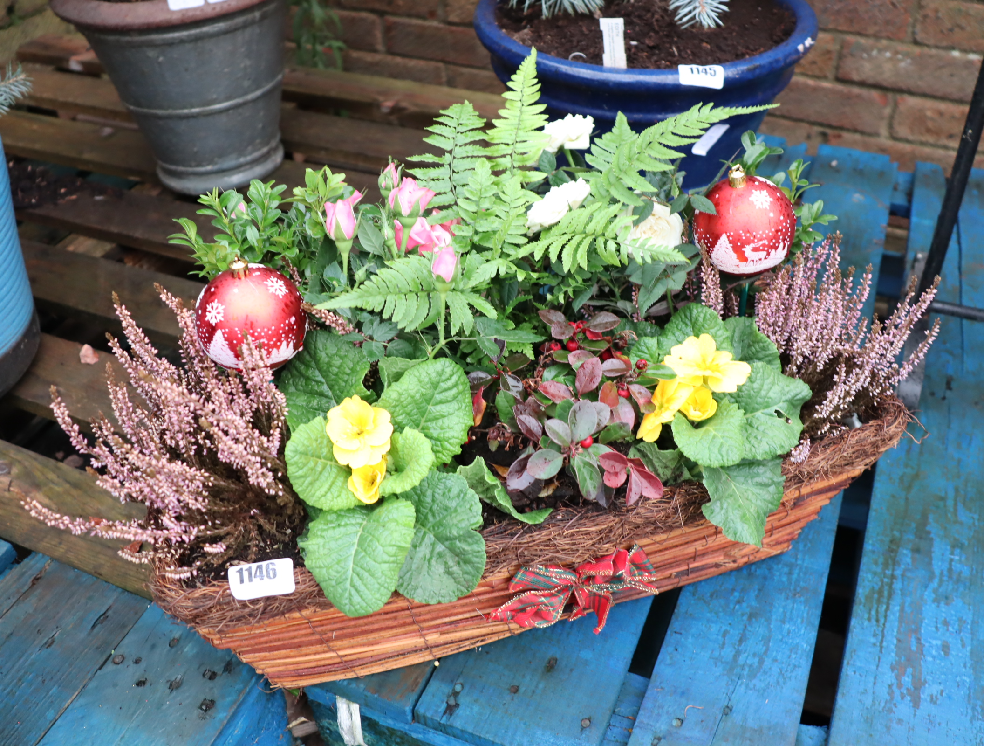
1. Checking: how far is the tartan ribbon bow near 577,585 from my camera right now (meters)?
0.822
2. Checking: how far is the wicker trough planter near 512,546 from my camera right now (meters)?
0.787
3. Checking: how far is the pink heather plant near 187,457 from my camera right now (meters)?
0.805
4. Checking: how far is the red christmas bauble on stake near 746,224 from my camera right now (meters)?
0.834
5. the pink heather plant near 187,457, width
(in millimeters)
202
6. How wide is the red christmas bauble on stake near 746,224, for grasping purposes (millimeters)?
77
